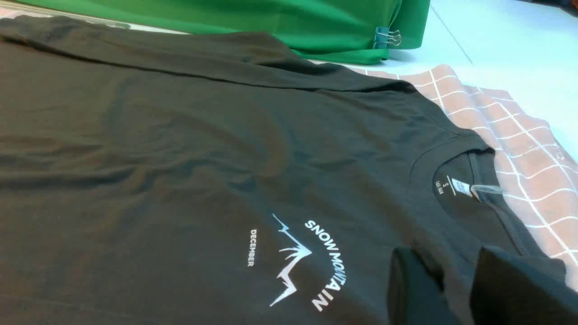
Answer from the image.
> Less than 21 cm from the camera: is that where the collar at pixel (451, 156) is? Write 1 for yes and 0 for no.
0
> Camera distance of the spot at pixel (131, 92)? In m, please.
0.48 m
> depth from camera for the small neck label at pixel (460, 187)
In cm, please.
42 cm
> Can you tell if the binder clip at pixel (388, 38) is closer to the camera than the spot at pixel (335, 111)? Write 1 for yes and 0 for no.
0
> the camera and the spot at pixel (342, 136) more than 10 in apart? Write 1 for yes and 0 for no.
1
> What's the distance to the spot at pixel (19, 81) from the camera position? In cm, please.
46 cm
